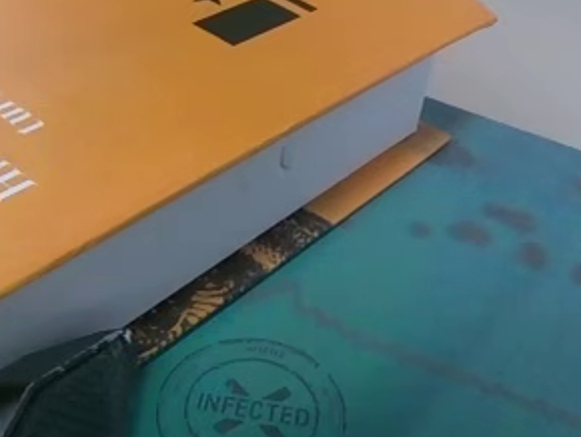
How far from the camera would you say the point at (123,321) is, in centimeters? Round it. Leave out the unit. 10
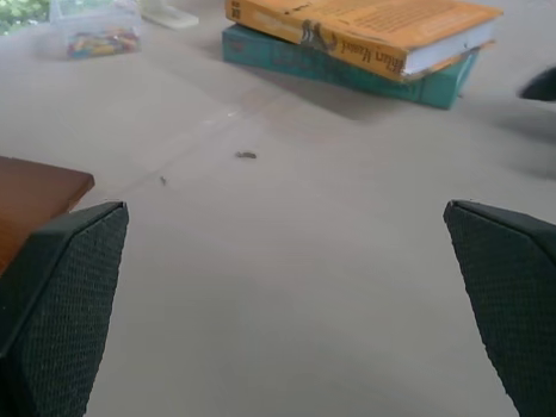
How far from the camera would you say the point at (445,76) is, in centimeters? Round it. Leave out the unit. 40
